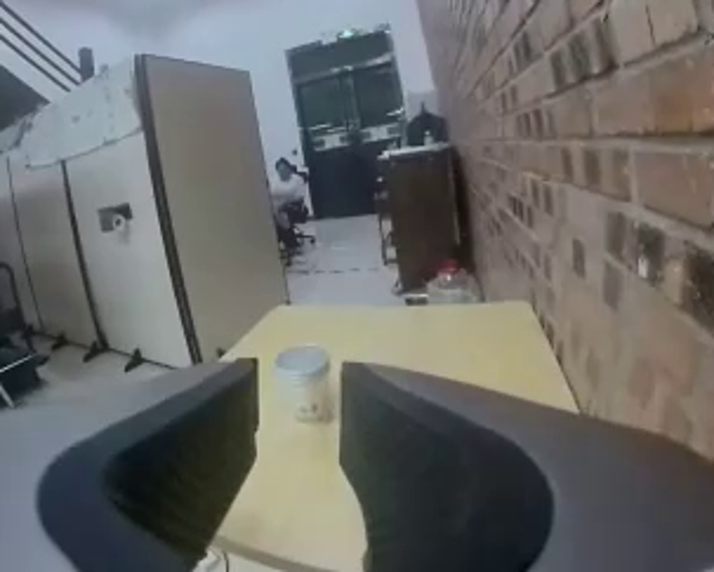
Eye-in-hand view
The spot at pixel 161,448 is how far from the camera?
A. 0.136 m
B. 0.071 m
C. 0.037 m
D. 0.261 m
B. 0.071 m
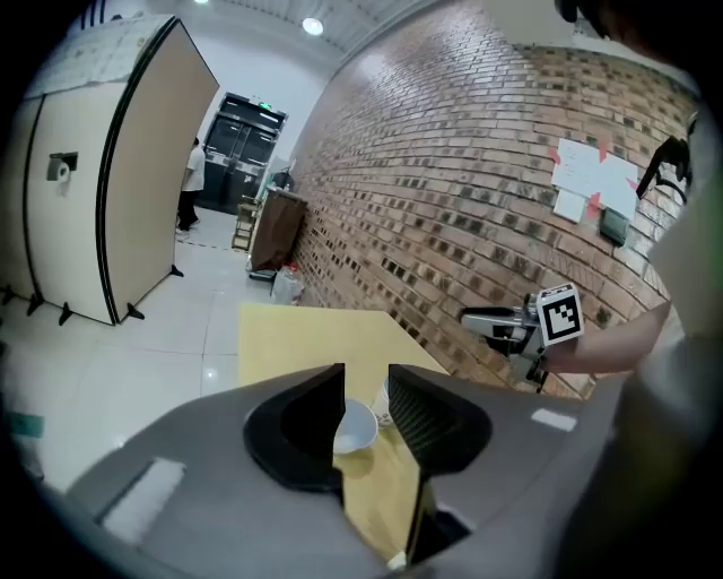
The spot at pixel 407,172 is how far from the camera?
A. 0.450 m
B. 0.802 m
B. 0.802 m
